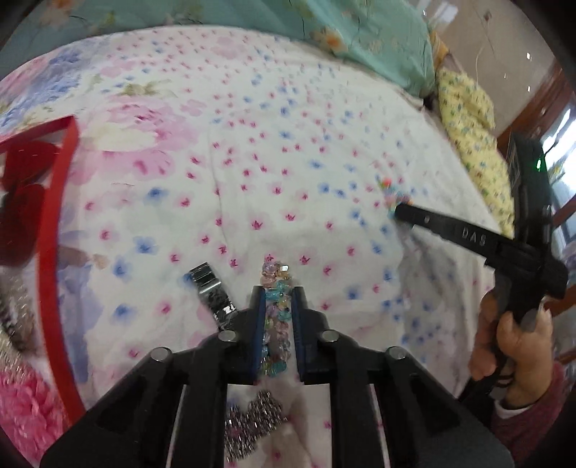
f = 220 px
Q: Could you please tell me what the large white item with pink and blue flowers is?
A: It is a piece of floral-patterned fabric spread out flat.
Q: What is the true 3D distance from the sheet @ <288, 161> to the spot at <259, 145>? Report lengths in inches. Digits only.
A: 1.4
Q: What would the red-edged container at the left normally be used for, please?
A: Holding small items
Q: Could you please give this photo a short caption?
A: Accessories on floral fabric
